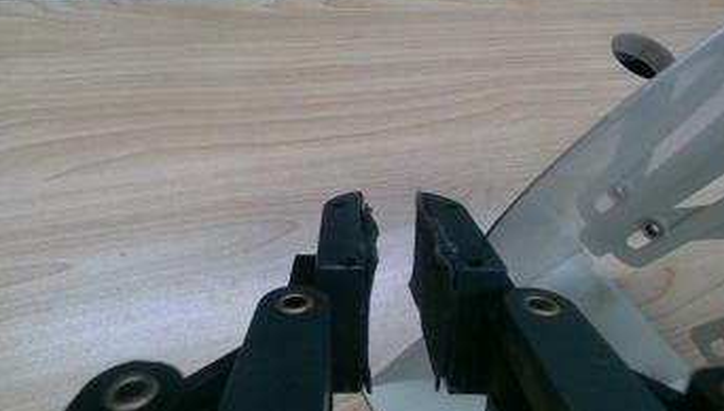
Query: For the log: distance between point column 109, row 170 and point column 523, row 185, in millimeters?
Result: Looks like 214 millimeters.
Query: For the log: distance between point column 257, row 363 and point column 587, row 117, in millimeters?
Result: Looks like 290 millimeters.
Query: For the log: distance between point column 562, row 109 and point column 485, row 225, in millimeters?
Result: Looks like 110 millimeters.
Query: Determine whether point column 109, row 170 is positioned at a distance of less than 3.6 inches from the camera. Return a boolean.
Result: false
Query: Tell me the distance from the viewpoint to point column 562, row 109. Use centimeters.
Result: Depth: 29.3 centimeters.
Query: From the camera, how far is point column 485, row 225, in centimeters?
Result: 23.6 centimeters from the camera.
